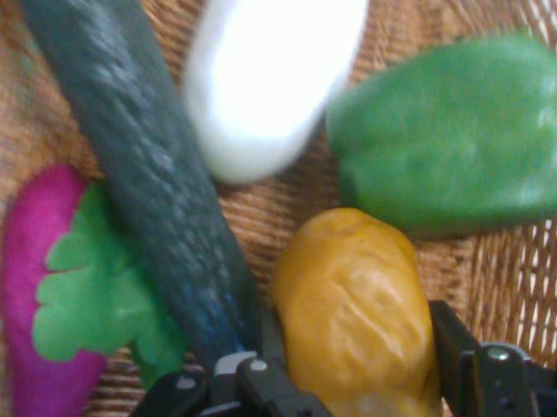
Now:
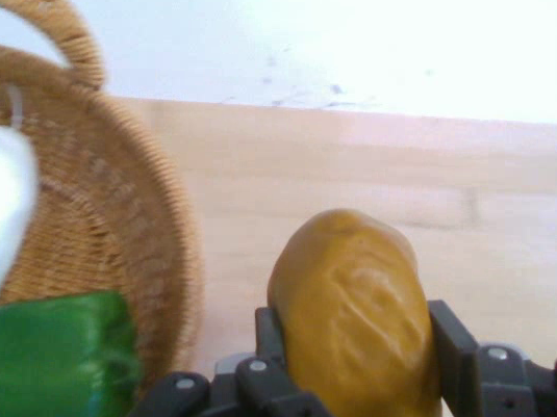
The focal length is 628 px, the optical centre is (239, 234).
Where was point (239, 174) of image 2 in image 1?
out of view
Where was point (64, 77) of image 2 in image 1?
out of view
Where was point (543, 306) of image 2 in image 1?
out of view
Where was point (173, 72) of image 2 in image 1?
out of view
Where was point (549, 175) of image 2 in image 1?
out of view
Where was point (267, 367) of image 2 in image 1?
on the gripper
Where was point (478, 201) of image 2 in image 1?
out of view
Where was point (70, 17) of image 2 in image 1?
out of view
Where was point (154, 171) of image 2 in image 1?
out of view
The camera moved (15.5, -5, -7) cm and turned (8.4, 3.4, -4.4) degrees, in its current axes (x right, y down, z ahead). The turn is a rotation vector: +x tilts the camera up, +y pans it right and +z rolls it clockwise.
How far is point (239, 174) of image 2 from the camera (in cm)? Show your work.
In image 1: out of view, so can't triangulate
Estimated depth ≈ 38.5 cm
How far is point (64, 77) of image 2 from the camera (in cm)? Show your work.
In image 1: out of view, so can't triangulate
Estimated depth ≈ 31.2 cm
